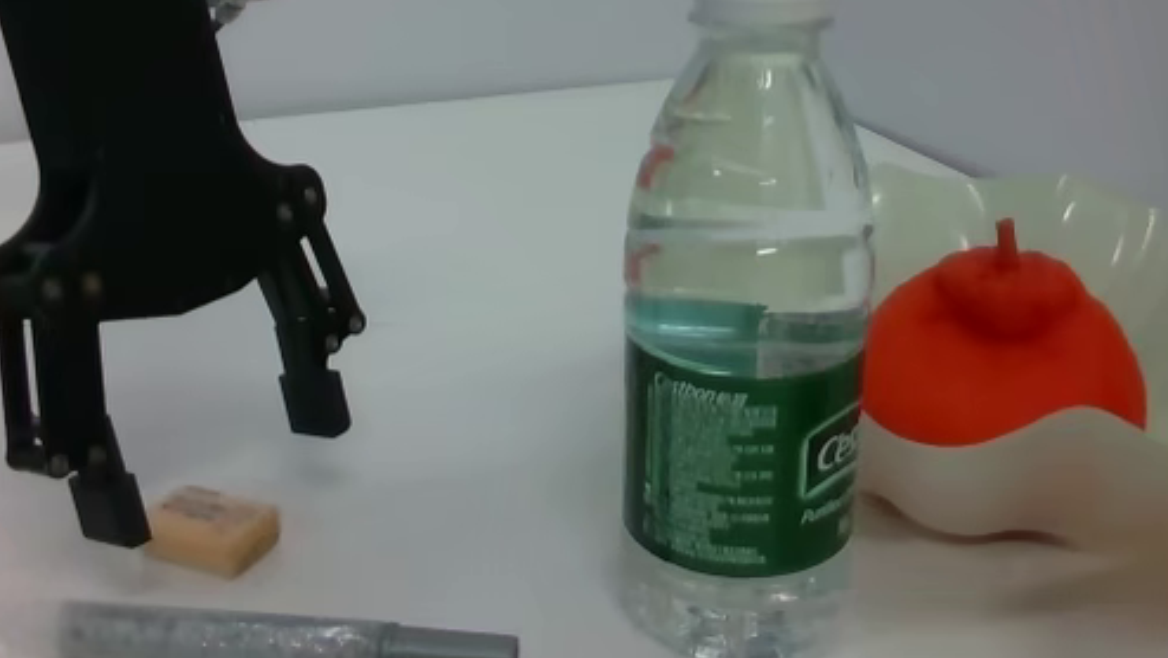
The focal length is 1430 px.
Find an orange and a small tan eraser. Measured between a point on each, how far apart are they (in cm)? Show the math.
Orange: at (1001, 342), depth ~ 41.7 cm
Small tan eraser: at (216, 526), depth ~ 39.3 cm
Offset across the image ~ 22.6 cm
Depth offset = 41.7 - 39.3 = 2.4 cm
Straight-line distance = sqrt(offset across the image**2 + depth offset**2) = sqrt(22.6**2 + 2.4**2) = 22.7 cm
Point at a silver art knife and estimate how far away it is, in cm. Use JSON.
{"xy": [287, 644], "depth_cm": 34.8}
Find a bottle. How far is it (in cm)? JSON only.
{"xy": [748, 401], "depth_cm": 32.9}
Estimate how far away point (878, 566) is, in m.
0.403
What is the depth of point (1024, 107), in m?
0.702
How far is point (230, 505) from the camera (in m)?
0.403
